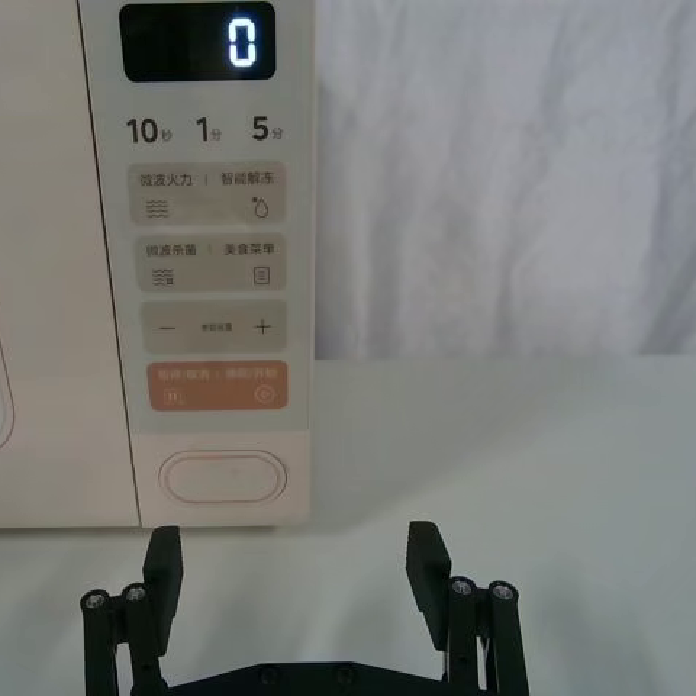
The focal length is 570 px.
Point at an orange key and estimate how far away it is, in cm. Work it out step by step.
Location: (218, 386)
Edges: (148, 387), (287, 384)
Apparent size = √((287 − 148)² + (387 − 384)²) = 139 px
True size ≈ 5.9 cm
Distance from the camera = focal length × true size / apparent size = 570 × 5.9 / 139 = 24.2 cm
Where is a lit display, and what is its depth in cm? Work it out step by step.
Location: (199, 41)
Edges: (121, 43), (275, 40)
Apparent size = √((275 − 121)² + (43 − 40)²) = 154 px
True size ≈ 5.3 cm
Distance from the camera = focal length × true size / apparent size = 570 × 5.3 / 154 = 19.6 cm
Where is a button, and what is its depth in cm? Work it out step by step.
Location: (226, 476)
Edges: (160, 477), (284, 477)
Apparent size = 284 − 160 = 124 px
True size ≈ 5.7 cm
Distance from the camera = focal length × true size / apparent size = 570 × 5.7 / 124 = 26.2 cm
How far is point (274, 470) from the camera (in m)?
0.26
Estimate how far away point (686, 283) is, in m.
0.54
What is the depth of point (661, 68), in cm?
47.2
